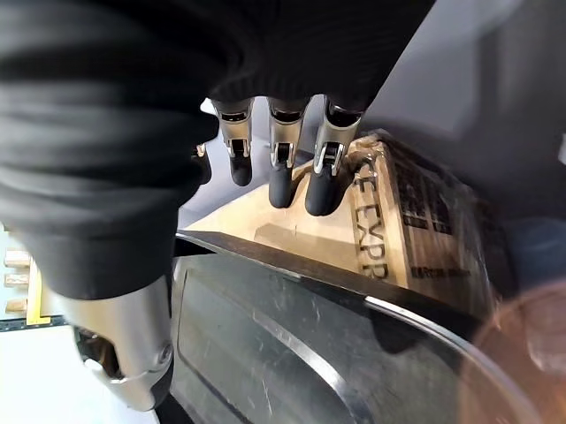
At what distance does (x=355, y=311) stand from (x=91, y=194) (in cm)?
10.6

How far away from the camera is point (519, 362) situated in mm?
100

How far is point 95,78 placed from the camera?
41 mm

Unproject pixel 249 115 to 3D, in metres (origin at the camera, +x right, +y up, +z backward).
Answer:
(-0.009, 0.051, -0.130)

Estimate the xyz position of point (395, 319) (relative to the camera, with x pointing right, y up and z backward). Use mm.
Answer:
(49, -36, -108)

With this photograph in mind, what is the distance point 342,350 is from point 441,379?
3.7cm

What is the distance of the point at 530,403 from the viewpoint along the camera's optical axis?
84mm

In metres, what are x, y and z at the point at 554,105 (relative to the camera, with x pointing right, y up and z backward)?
(0.146, 0.061, -0.140)

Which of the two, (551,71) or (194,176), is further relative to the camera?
(551,71)

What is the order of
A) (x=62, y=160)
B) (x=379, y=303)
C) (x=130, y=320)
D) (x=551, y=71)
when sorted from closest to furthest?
(x=62, y=160) → (x=130, y=320) → (x=379, y=303) → (x=551, y=71)

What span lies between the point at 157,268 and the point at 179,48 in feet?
0.145

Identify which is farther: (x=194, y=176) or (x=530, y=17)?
(x=530, y=17)

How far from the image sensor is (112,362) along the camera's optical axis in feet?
0.228

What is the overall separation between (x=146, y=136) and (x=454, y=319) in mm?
101

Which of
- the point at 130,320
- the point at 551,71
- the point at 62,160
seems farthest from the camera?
the point at 551,71

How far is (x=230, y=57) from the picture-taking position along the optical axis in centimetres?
5.6

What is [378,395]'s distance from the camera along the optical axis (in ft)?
0.363

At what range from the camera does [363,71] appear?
7.4cm

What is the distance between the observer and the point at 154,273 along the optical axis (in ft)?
0.209

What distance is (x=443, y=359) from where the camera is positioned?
9.6 cm

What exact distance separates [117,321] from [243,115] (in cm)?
9.7

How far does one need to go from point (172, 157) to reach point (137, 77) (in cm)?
1.4

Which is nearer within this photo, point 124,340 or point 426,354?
point 124,340
